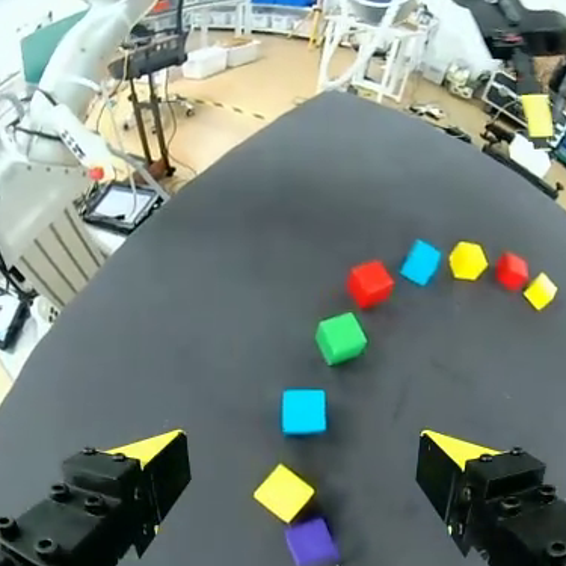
Could you work out the distance between the yellow cube located at [286, 492] and the blue cube located at [304, 409]?
A. 6.2 centimetres
B. 9.9 centimetres
A. 6.2 centimetres

Report the depth value at the blue cube located at [304, 409].
A. 10.4 centimetres
B. 15.4 centimetres
C. 7.1 centimetres
D. 22.6 centimetres
D. 22.6 centimetres

How far off is the yellow cube located at [286, 492] from whoever took this picture?
A. 71.8 centimetres
B. 19.6 centimetres
C. 10.3 centimetres
D. 37.6 centimetres
B. 19.6 centimetres

